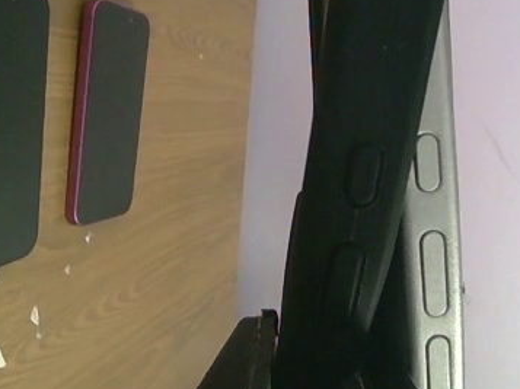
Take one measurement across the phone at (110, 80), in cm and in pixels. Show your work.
Real size ≈ 14.5 cm
Endpoints: (98, 220), (117, 4)
Size in the image = √((117 − 98)² + (220 − 4)²) = 217 px
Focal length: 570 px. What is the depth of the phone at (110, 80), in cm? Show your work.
Distance from the camera = focal length × real size / size in the image = 570 × 14.5 / 217 = 38.1 cm
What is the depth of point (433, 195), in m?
0.073
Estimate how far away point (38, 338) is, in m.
0.345
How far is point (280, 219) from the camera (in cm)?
74.3
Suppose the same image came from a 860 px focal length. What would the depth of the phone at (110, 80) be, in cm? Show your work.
Distance from the camera = focal length × real size / size in the image = 860 × 14.5 / 217 = 57.5 cm
